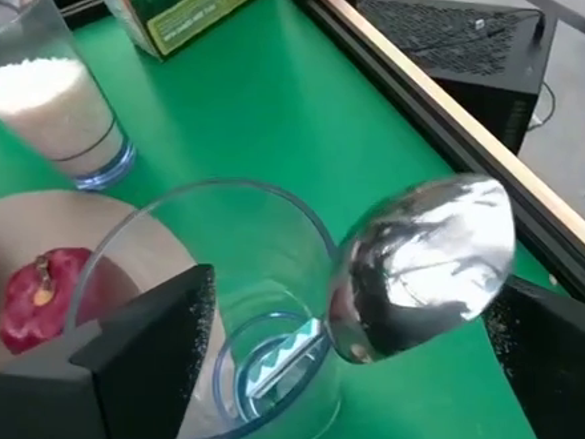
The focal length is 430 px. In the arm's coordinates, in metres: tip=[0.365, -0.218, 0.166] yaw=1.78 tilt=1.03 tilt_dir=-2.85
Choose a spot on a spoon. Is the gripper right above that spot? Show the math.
Spoon: pixel (418, 269)
Where the gripper would land: (371, 427)
Error right in the image ≈ 0.015 m
Error up in the image ≈ -0.005 m (measured parallel to the ground, though from here the point appears above the landing spot)
Image right, in the arm's axes = (cos(yaw), sin(yaw)) = (cos(1.78), sin(1.78)) = (-0.208, 0.978)
Image up, in the arm's axes = (-sin(yaw), cos(yaw)) = (-0.978, -0.208)
Move = error right × image right + error up × image up = 0.015 × (-0.208, 0.978) + (-0.005) × (-0.978, -0.208) = (0.002, 0.016) m
Goal = tip + move = (0.365, -0.218) + (0.002, 0.016) = (0.367, -0.202) m
Distance to move = √(0.002² + 0.016²) = 0.016 m
Lined up (within 0.02 m)? 0.016 < 0.02, so yes
